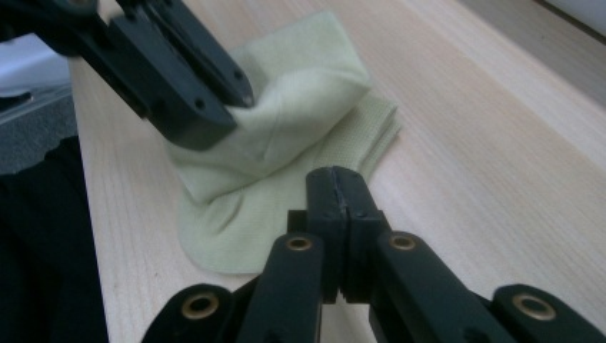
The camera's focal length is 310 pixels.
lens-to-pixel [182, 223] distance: 128 mm
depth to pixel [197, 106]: 89 mm
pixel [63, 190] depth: 237 mm
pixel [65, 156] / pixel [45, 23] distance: 229 mm
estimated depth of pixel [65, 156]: 256 mm
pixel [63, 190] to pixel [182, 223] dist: 173 mm
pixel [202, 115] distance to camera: 86 mm
